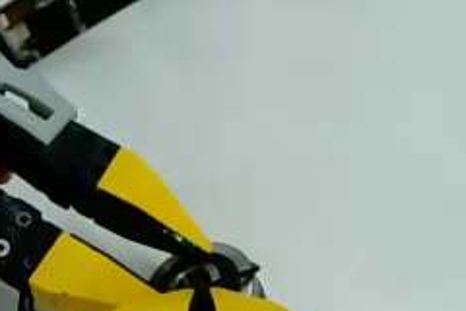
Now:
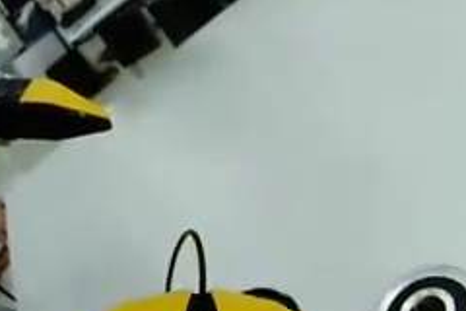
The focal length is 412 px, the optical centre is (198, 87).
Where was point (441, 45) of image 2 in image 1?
[300, 53]
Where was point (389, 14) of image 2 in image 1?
[264, 22]
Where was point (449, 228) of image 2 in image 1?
[250, 216]
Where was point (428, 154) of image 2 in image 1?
[251, 148]
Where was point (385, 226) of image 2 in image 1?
[193, 207]
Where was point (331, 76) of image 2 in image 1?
[192, 73]
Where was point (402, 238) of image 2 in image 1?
[205, 219]
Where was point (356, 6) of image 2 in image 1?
[239, 13]
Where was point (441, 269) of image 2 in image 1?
[215, 245]
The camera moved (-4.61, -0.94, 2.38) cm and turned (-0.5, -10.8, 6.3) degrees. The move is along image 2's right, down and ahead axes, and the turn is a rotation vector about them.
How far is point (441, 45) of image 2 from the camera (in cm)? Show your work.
Same point in image 1: (300, 53)
Lens distortion: too large to triangulate
Depth by eye ≈ 25.6 cm
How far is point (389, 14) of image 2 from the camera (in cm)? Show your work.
Same point in image 1: (264, 22)
Lens distortion: too large to triangulate
Depth by eye ≈ 33.7 cm
